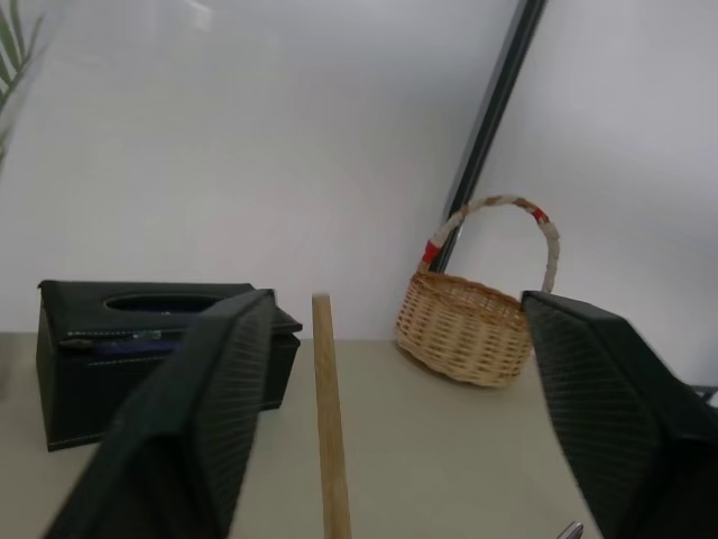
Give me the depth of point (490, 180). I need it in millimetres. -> Around 778 mm.
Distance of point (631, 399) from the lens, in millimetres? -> Around 64 mm.
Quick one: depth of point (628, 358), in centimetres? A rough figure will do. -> Around 7 cm.
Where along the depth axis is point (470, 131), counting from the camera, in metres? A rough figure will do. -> Around 0.80 m.
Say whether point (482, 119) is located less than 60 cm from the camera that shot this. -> No.
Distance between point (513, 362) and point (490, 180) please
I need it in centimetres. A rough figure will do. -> Around 34 cm.
